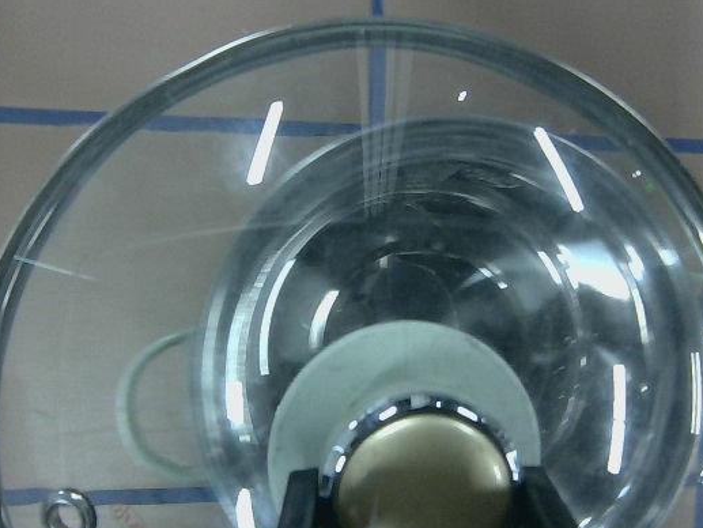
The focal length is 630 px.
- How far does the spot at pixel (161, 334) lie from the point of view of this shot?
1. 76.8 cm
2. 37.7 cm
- 2.
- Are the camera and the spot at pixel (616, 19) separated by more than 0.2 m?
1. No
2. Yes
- 2.
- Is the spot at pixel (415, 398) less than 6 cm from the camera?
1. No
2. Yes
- 1.
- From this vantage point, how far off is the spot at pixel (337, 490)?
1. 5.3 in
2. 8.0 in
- 1.
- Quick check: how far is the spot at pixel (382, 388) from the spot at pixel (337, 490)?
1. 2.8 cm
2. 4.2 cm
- 1.
